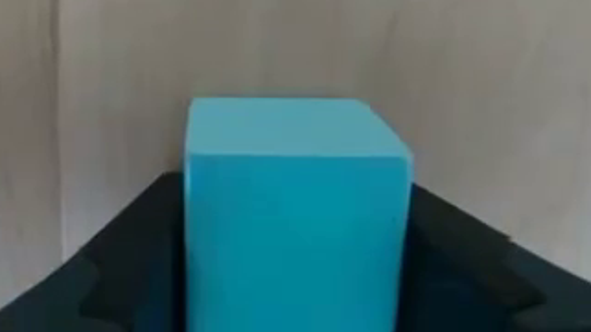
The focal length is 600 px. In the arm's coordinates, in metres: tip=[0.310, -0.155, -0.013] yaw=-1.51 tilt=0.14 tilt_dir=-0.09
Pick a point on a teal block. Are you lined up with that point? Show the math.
Teal block: pixel (299, 161)
Where the gripper would land: (279, 202)
Offset right in the picture: about -0.001 m
Offset up in the picture: about 0.017 m
Picture right, in the arm's axes = (cos(yaw), sin(yaw)) = (cos(-1.51), sin(-1.51)) = (0.061, -0.998)
Picture up, in the arm's axes = (-sin(yaw), cos(yaw)) = (0.998, 0.061)
Move = offset right * picture right + offset up * picture up = -0.001 * (0.061, -0.998) + 0.017 * (0.998, 0.061) = (0.017, 0.002) m
Target = tip + move = (0.310, -0.155) + (0.017, 0.002) = (0.327, -0.153) m
Distance to move = sqrt(0.017^2 + 0.002^2) = 0.017 m
Lined up (within 0.02 m)? 0.017 < 0.02, so yes
